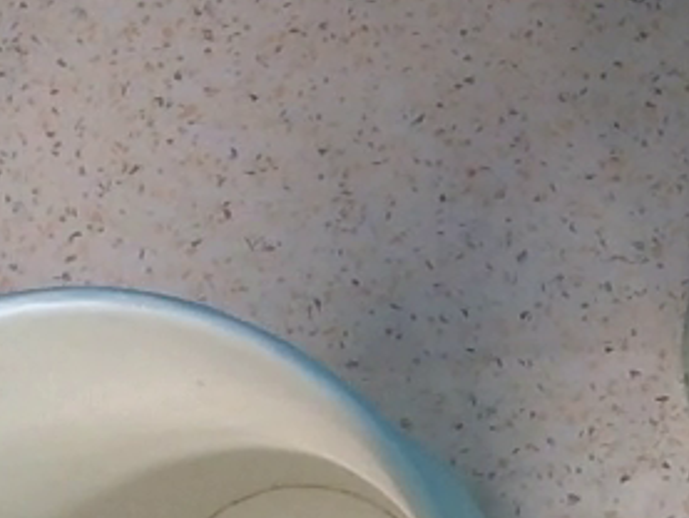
Tell me if point column 436, row 195 is nearer to the camera than 10 cm. Reply YES or NO.
Answer: NO
Give the depth of point column 282, row 8 relative to the camera. Use centimeters.
Answer: about 33.6 cm
Along the viewing direction, how far away is point column 603, row 342, in centimeters?
Answer: about 28.1 cm
Say the depth of point column 439, row 98. Use centimeters.
Answer: about 31.4 cm
What distance is point column 386, row 200 from the camera at, in centimeters?
Answer: about 30.8 cm
distance camera point column 426, row 329
Use centimeters.
Answer: about 29.4 cm
